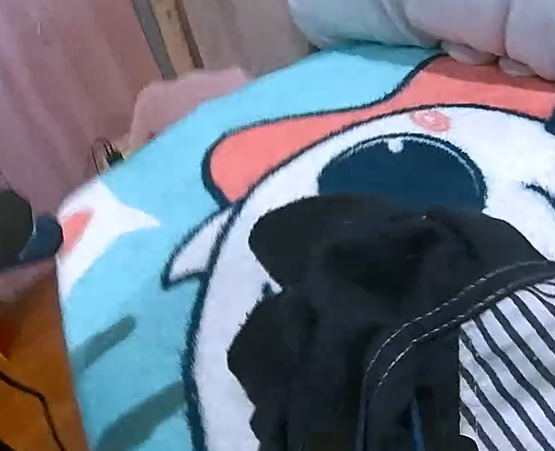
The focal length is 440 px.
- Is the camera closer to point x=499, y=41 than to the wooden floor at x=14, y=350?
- Yes
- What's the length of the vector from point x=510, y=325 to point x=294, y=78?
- About 34.0 centimeters
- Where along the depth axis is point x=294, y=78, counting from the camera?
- About 39.0 centimeters
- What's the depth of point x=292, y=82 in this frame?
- About 38.2 centimeters
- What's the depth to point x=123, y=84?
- About 168.1 centimeters
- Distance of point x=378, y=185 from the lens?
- About 22.6 centimeters
